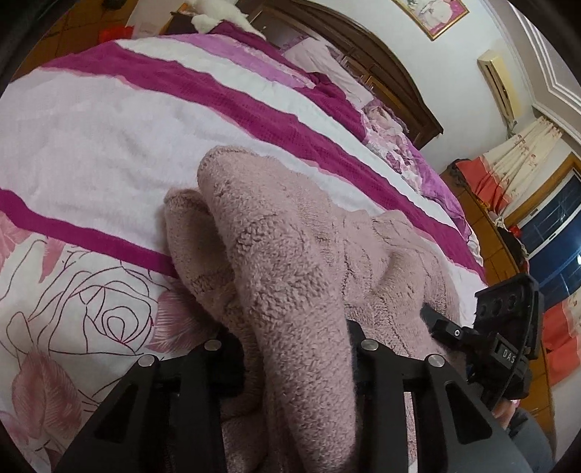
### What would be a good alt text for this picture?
A wide-angle close-up of a fuzzy pinkish item held above a bed with a striped, floral cover.

### What's the range from the camera to the point at (286, 228) in mm? Digits only.
77

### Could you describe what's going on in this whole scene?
A fuzzy, pinkish soft item is bunched up close to the camera, with black gripper parts at the bottom and right edges of the view. Behind it is a bed with a striped and floral cover in white, pink and purple, and a brown headboard at the far end. The wide-angle lens curves the room, and a window with reddish curtains shows on the right.

### The point at (437, 144) and the point at (292, 255): which of them is farther from the lens?
point at (437, 144)

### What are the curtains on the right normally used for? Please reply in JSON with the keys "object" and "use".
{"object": "curtains", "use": "covering a window to block light and give privacy"}

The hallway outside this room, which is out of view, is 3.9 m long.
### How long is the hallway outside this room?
The hallway outside this room is 3.9 m long.

